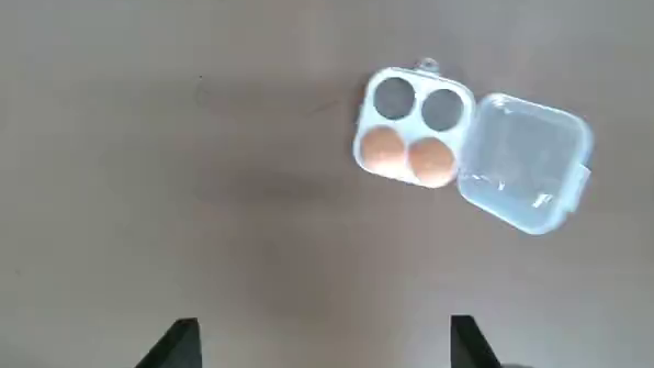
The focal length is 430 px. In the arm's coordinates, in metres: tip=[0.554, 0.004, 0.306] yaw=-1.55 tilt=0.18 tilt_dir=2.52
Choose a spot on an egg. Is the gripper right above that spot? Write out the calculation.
Egg: pixel (432, 163)
Going straight down, the gripper lands at: (374, 157)
Error right in the image ≈ 0.055 m
Error up in the image ≈ -0.003 m
Image right, in the arm's axes = (cos(yaw), sin(yaw)) = (cos(-1.55), sin(-1.55)) = (0.021, -1.000)
Image up, in the arm's axes = (-sin(yaw), cos(yaw)) = (1.000, 0.021)
Move = error right × image right + error up × image up = 0.055 × (0.021, -1.000) + (-0.003) × (1.000, 0.021) = (-0.002, -0.055) m
Goal = tip + move = (0.554, 0.004) + (-0.002, -0.055) = (0.552, -0.051) m
Length of the move = √((-0.002)² + (-0.055)²) = 0.055 m
Lined up (within 0.02 m)? 0.055 ≥ 0.02, so no
